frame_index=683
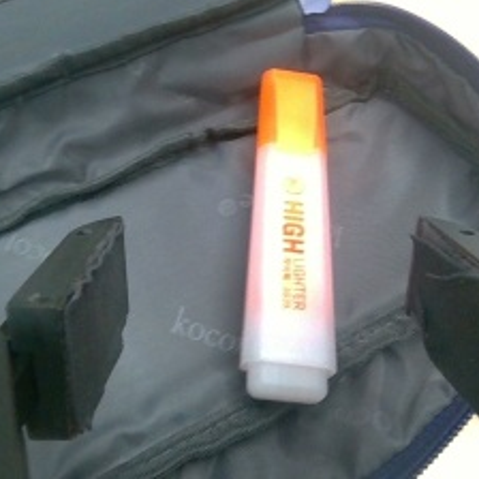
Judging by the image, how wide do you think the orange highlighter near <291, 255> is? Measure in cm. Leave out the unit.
2.4

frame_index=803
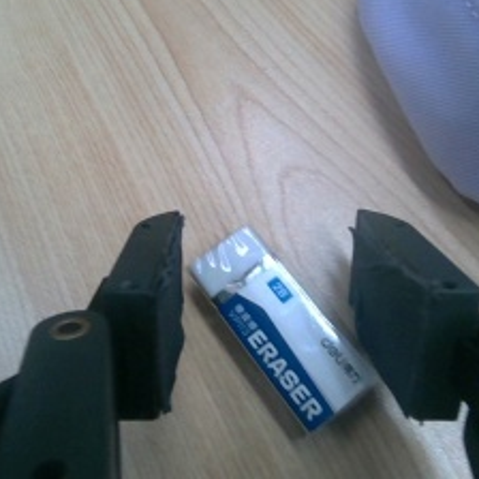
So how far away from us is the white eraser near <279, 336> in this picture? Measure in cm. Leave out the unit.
9.7

